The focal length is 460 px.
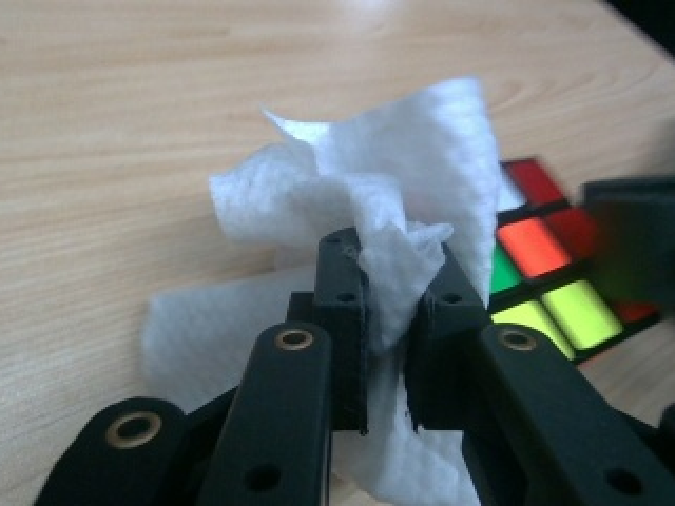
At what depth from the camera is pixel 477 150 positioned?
0.078 metres

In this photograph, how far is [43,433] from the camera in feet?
0.353

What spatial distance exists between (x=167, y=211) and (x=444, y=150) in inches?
4.14

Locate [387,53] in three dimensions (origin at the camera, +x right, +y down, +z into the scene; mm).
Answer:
(28, -111, 255)

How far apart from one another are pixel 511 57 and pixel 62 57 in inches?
10.20

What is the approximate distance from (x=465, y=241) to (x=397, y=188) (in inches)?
0.62

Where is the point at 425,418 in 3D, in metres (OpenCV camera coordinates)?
(0.013, 0.024, 0.067)

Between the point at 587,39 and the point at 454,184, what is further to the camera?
the point at 587,39

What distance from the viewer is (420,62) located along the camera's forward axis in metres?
0.260

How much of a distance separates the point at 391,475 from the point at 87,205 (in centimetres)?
12.5

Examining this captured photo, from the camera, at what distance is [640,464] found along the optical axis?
39 mm

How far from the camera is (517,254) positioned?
0.361 feet

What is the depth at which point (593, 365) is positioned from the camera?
172 millimetres

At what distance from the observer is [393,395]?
0.243 ft

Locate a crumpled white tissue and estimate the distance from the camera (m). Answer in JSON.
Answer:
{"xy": [384, 180], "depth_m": 0.085}

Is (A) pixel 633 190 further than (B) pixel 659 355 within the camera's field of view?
No

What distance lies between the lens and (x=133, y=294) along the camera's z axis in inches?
5.25

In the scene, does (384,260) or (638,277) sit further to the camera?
(638,277)
